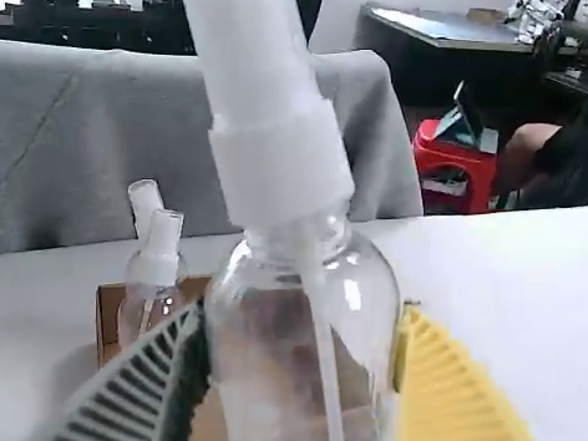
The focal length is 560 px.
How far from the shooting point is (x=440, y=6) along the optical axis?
2531mm

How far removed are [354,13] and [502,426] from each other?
8.360 ft

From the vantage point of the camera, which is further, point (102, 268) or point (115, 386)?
point (102, 268)

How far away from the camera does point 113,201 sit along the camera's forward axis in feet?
1.70

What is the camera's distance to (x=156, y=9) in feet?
3.55

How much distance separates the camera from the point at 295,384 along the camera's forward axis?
10.6 centimetres

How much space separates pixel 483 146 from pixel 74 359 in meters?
1.48

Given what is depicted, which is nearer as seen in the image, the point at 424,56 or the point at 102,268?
the point at 102,268

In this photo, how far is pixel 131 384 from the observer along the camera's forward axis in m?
0.09

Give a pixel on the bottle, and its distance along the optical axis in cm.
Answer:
(303, 400), 10.8 cm

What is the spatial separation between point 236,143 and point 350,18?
252.8 centimetres

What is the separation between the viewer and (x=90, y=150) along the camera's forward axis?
0.49 m

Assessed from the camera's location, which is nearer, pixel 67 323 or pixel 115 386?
pixel 115 386

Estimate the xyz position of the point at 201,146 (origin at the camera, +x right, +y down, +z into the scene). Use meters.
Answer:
(-0.088, -0.070, 0.525)

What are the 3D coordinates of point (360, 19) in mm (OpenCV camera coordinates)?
(294, -889, 2471)

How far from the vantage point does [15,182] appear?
0.49 meters

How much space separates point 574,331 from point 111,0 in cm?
101.7

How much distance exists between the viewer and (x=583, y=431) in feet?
1.35
